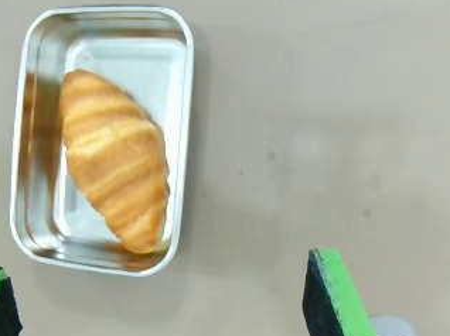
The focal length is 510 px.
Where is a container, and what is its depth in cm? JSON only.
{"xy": [139, 48], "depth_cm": 39.3}
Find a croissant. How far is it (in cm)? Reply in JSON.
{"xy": [113, 144], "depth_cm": 34.9}
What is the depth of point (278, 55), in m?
0.36
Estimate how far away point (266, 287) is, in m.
0.36
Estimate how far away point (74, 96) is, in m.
0.37
